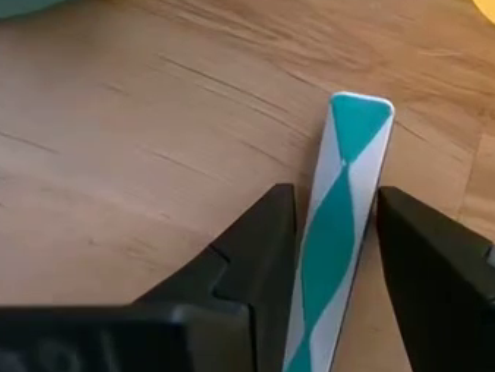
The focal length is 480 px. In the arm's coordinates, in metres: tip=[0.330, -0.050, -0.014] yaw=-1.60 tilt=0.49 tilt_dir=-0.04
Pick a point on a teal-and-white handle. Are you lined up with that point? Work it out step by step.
Teal-and-white handle: at (341, 172)
Going straight down, the gripper lands at: (342, 201)
Offset right in the picture ≈ 0.000 m
Offset up in the picture ≈ 0.006 m
Picture right, in the arm's axes = (cos(yaw), sin(yaw)) = (cos(-1.60), sin(-1.60)) = (-0.029, -1.000)
Picture up, in the arm's axes = (-sin(yaw), cos(yaw)) = (1.000, -0.029)
Move = offset right × picture right + offset up × picture up = 0.000 × (-0.029, -1.000) + 0.006 × (1.000, -0.029) = (0.006, 0.000) m
Target = tip + move = (0.330, -0.050) + (0.006, 0.000) = (0.336, -0.050) m
Distance to move = √(0.006² + 0.000²) = 0.006 m
Lined up (within 0.02 m)? 0.006 < 0.02, so yes
